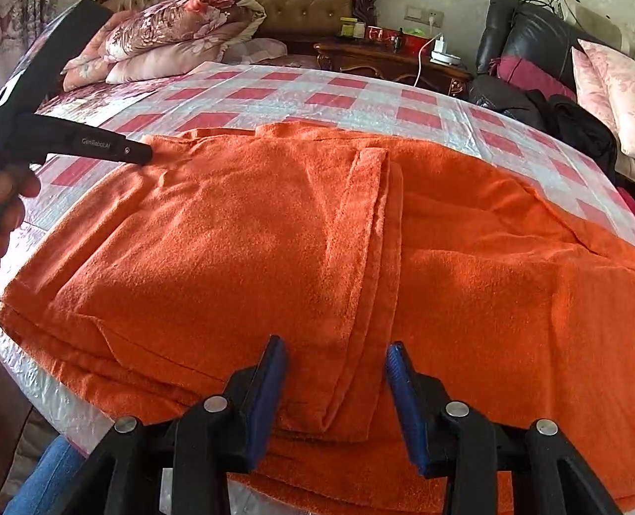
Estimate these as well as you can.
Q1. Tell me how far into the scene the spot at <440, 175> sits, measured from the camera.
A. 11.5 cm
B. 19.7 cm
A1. B.

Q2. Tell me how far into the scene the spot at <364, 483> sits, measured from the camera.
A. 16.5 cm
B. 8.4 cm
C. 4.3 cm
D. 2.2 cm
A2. B.

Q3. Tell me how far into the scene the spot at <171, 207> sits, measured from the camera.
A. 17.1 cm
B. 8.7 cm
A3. A.

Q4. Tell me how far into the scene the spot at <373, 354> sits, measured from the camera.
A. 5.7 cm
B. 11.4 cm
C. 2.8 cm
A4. B.

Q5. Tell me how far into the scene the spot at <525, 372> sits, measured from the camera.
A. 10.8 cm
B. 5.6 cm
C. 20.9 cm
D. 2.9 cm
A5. A.

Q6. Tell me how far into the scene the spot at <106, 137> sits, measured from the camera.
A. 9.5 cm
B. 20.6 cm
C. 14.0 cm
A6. C.

